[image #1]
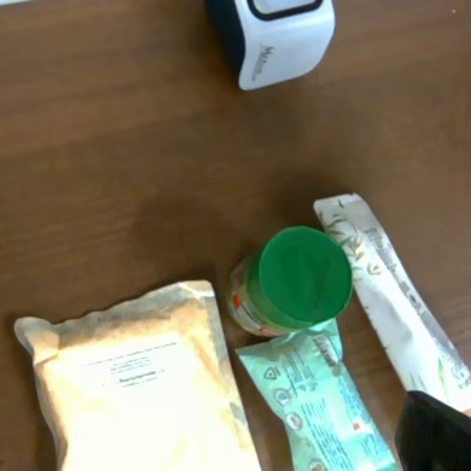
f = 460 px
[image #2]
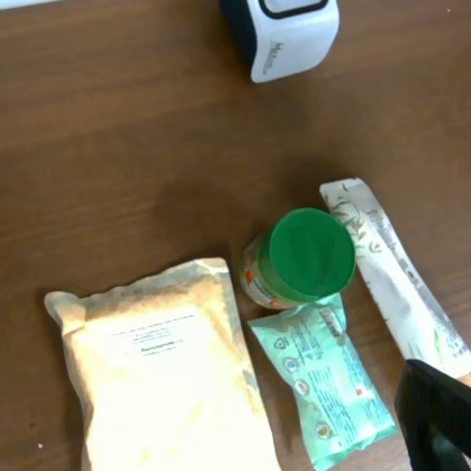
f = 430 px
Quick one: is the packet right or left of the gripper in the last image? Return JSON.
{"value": "left"}
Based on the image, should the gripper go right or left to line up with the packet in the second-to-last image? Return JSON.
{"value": "left"}
